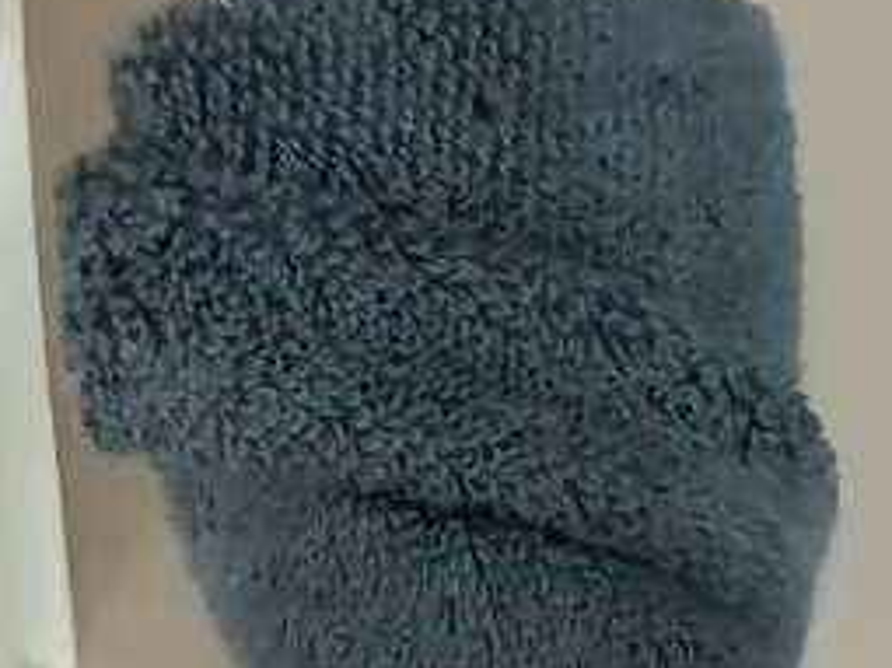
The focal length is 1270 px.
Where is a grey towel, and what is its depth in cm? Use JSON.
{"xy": [459, 431], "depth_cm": 9.5}
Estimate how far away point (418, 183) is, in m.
0.094
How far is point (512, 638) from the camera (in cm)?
9.5
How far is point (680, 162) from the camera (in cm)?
10.0
